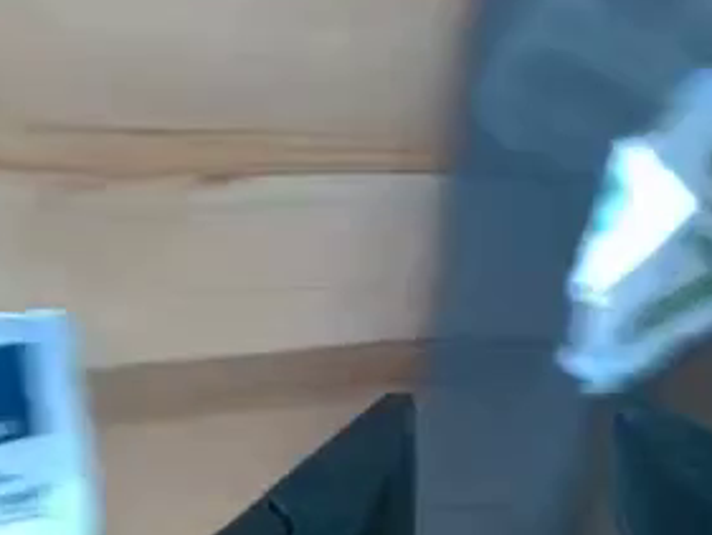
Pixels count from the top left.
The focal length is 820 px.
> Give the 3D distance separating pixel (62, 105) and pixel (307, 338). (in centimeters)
7 cm.
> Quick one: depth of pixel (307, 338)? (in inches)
7 in.
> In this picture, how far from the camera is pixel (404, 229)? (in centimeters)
18 cm.
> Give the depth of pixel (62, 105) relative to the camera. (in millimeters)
148 mm.
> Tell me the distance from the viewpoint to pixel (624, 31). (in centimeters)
17 cm.
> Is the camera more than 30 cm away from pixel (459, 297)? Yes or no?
No.
